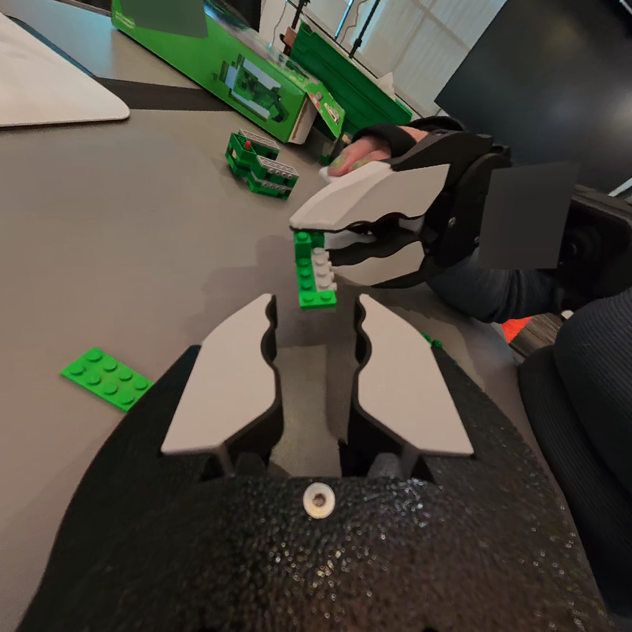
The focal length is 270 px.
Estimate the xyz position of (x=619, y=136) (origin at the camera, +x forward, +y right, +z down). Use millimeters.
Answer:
(2062, 2362, -1396)

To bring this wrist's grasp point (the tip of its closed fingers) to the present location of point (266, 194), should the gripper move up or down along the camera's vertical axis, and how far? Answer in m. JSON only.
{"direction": "up", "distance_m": 0.130}

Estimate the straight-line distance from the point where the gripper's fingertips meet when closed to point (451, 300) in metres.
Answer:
0.281

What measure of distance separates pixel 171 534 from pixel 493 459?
0.219ft

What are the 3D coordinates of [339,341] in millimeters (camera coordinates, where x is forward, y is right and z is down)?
(223, 19, 22)

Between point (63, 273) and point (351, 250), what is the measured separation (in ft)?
0.516

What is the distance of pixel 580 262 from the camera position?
0.449 ft

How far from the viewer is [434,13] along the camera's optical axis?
2.910m

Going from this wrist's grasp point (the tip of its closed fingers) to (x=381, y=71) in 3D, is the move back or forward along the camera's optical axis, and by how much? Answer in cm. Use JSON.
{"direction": "forward", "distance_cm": 318.0}

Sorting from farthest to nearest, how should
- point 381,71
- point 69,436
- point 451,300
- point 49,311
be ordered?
point 381,71 → point 451,300 → point 49,311 → point 69,436

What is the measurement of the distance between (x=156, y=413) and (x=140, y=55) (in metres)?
0.501

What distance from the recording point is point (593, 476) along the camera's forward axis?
0.793 feet

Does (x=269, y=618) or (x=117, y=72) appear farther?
(x=117, y=72)

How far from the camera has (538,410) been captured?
12.06 inches

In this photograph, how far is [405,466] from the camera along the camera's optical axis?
0.065 meters

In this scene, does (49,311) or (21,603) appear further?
(49,311)

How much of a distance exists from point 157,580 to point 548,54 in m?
3.215

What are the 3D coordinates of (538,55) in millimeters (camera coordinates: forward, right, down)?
(1951, 1638, -1915)

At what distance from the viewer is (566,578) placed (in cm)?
4.4

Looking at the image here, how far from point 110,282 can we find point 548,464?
0.419m

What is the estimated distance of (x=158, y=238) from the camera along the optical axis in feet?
0.615

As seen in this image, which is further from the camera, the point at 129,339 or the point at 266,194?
the point at 266,194

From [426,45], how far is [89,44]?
4.245m

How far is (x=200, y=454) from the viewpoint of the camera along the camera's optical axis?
0.061 metres

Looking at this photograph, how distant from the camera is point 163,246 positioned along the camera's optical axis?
0.186 metres

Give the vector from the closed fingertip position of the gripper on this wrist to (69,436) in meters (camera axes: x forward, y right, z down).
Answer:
(-0.038, -0.098, 0.057)

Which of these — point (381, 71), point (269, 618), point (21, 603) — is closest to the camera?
point (269, 618)
